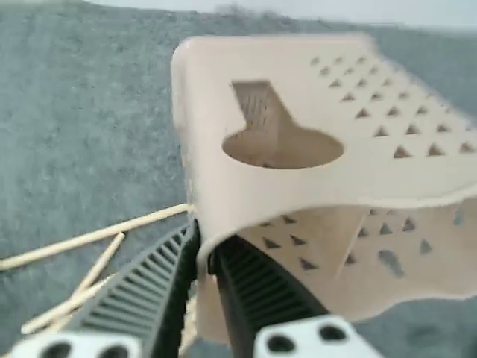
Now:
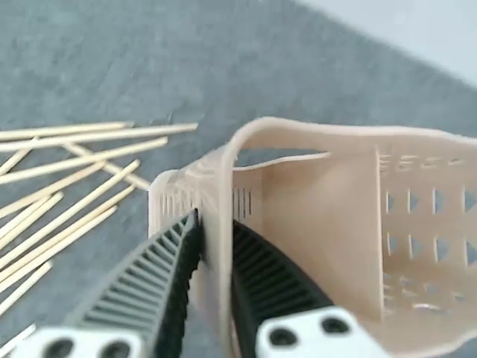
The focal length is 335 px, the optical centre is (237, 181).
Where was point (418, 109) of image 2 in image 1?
out of view
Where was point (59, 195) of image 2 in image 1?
hidden
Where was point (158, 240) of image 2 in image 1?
on the gripper
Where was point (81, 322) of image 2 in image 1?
on the gripper
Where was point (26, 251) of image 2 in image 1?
out of view
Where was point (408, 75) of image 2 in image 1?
out of view
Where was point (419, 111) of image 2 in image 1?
out of view
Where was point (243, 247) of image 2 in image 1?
on the gripper
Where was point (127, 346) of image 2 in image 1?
on the gripper
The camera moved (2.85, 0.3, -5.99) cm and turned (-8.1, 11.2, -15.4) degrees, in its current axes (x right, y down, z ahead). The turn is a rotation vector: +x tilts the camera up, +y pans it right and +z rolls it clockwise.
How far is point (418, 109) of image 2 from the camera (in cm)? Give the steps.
In image 1: out of view, so can't triangulate
Depth by eye ≈ 38.5 cm
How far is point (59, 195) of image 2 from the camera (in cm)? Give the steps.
In image 1: hidden, so can't triangulate
Depth by eye ≈ 25.7 cm
